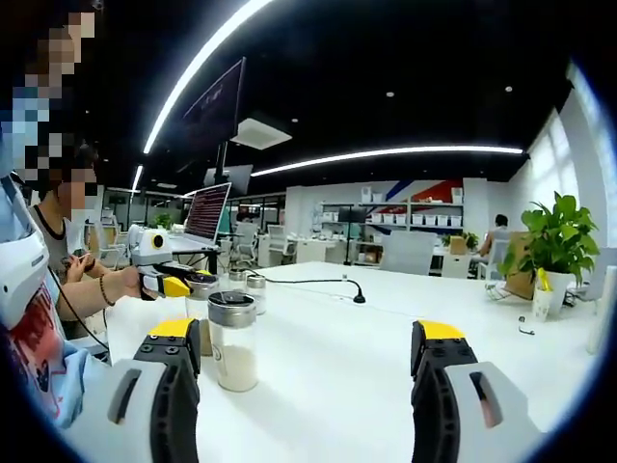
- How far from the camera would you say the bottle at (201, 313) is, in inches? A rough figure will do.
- About 10 in
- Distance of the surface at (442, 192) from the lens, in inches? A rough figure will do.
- About 167 in
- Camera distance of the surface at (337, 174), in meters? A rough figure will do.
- About 5.56 m
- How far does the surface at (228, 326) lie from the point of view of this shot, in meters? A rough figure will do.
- About 0.18 m
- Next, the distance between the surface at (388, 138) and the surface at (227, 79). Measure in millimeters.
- About 3531 mm
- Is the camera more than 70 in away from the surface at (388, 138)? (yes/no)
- Yes
